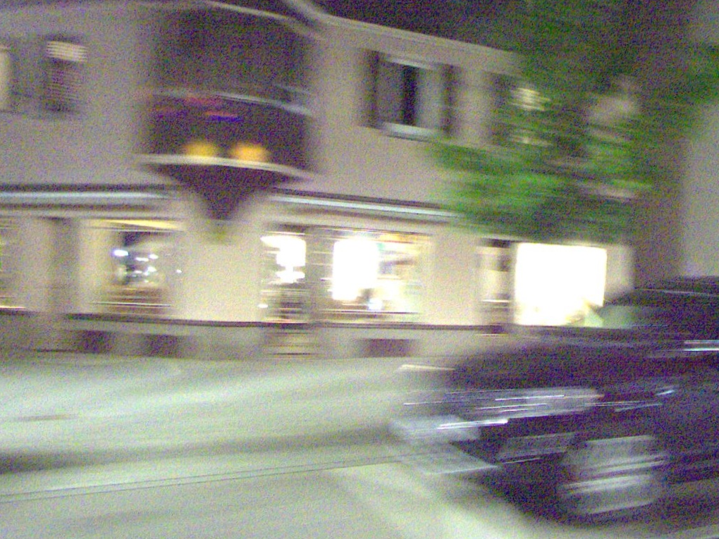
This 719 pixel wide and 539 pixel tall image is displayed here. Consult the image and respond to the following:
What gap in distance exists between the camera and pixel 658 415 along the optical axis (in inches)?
175

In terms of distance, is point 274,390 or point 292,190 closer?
point 274,390

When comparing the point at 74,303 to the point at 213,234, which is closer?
the point at 213,234

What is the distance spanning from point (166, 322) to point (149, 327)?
0.44m

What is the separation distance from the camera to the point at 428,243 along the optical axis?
48.1 ft

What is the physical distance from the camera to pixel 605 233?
7.50m

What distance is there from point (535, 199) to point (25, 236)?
11.7m

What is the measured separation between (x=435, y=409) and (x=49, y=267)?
512 inches

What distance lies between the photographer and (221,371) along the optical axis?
1044 cm

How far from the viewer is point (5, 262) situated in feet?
51.2

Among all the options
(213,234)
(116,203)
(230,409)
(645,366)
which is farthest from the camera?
(116,203)

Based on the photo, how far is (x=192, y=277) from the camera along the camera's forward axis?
13695 millimetres

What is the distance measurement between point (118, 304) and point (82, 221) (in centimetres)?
175

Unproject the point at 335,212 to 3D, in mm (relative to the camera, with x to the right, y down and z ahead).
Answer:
(-433, -1069, 14054)

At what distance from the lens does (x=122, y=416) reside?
7.30 m

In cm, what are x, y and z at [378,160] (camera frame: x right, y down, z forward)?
(42, -210, 1429)

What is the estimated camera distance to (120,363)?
11254 millimetres

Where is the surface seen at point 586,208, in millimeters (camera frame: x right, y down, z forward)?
(2472, -643, 7331)

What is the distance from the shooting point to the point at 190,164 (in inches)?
514

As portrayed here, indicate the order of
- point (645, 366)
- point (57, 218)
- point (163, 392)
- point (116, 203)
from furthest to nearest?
point (57, 218), point (116, 203), point (163, 392), point (645, 366)

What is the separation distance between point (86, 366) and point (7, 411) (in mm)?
3486

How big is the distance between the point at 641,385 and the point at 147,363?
868 cm

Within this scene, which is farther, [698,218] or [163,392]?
[698,218]
